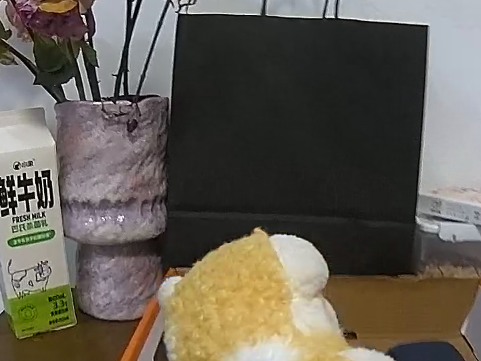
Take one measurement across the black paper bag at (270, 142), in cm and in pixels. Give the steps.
Physical size ~ 25.0 cm
Opposite edges: (169, 137), (420, 151)
Size in the image = sqrt((420 - 169)**2 + (151 - 137)**2) = 251 px
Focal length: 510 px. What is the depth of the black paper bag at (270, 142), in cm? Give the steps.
Distance = focal length * physical size / size in the image = 510 * 25.0 / 251 = 50.8 cm
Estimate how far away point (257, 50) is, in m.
0.468
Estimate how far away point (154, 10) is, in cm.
54.5
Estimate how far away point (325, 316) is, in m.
0.138
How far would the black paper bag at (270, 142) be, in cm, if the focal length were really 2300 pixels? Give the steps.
Distance = focal length * physical size / size in the image = 2300 * 25.0 / 251 = 229.1 cm
